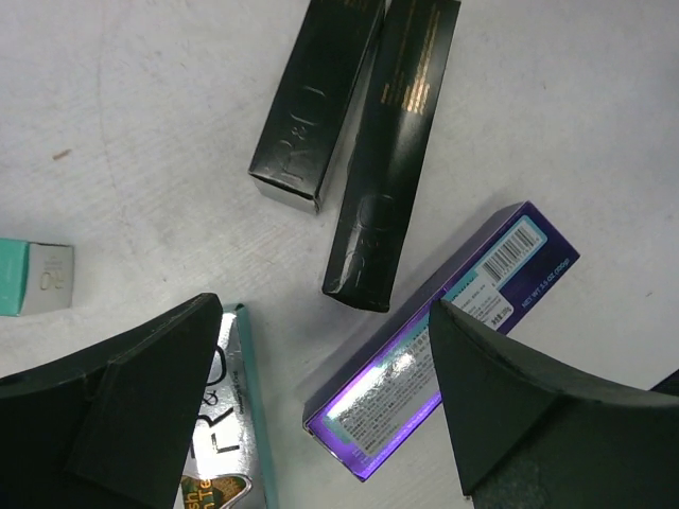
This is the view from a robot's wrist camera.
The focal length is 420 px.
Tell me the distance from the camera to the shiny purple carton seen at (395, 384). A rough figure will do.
About 23 cm
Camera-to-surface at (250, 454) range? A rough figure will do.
About 23 cm
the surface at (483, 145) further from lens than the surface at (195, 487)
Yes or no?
Yes
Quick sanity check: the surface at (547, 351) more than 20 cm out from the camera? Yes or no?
Yes
